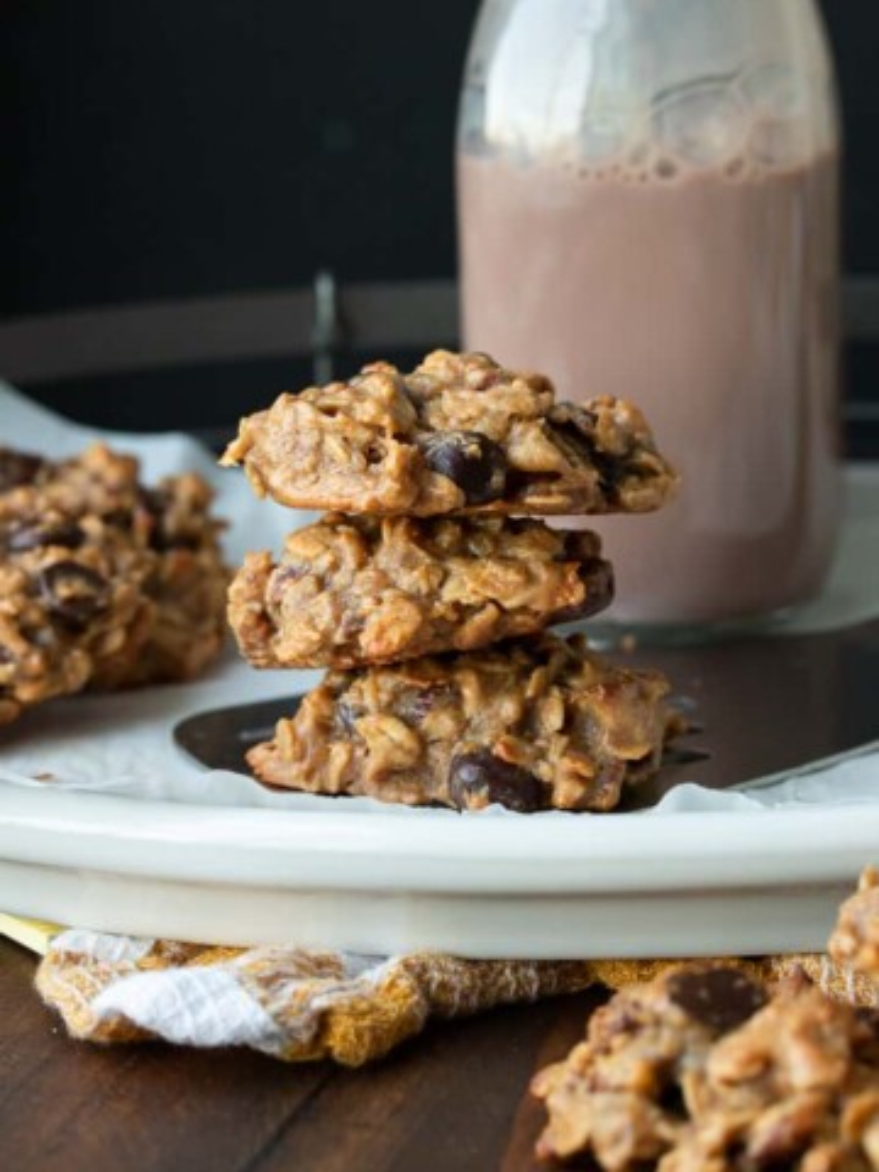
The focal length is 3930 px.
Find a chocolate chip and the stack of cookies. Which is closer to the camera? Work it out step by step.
Chocolate chip: pixel (716, 997), depth ≈ 48.3 cm
Stack of cookies: pixel (448, 587), depth ≈ 55.8 cm
Comparison: 48.3 < 55.8
Answer: chocolate chip
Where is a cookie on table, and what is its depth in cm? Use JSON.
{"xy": [452, 448], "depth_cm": 55.0}
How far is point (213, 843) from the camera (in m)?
0.535
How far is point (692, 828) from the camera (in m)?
0.528
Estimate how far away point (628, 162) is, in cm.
67.4
